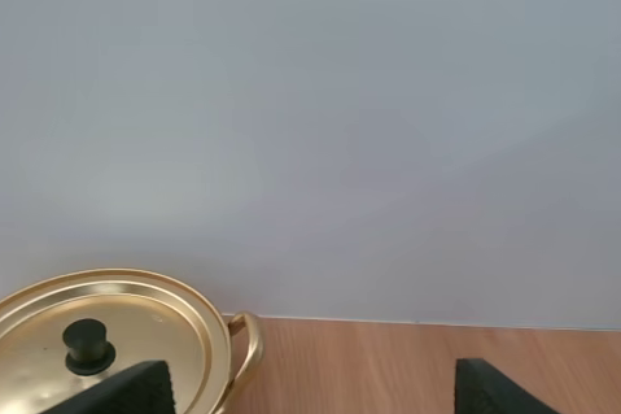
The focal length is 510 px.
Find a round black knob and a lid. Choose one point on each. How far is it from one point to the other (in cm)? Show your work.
Round black knob: at (90, 357), depth ≈ 30.9 cm
Lid: at (81, 326), depth ≈ 30.8 cm
Offset in the image plane ≈ 2.0 cm
Depth offset = 30.9 - 30.8 = 0.1 cm
Distance = √(offset in the image plane² + depth offset²) = √(2.0² + 0.1²) = 2.0 cm
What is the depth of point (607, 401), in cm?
46.0
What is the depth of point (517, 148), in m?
0.376
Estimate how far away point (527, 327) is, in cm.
51.7
